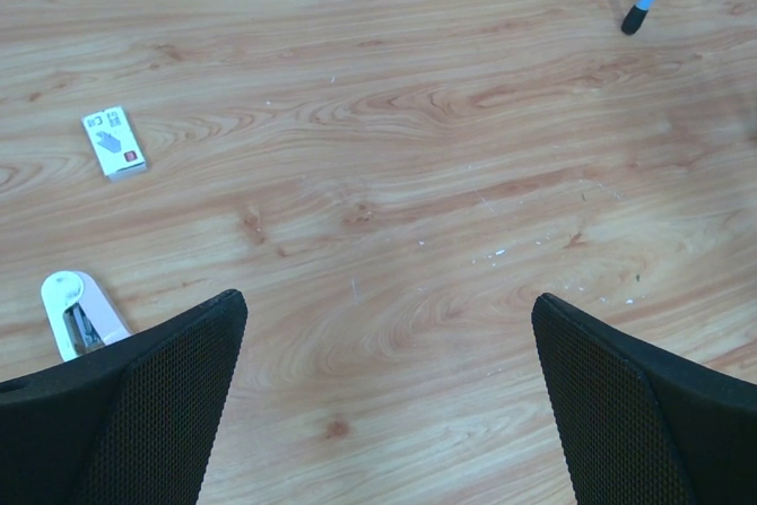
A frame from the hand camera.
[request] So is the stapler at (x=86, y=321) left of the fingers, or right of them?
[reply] Left
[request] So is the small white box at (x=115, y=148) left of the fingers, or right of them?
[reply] Left
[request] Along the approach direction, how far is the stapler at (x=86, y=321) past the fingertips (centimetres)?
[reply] 8.5 cm
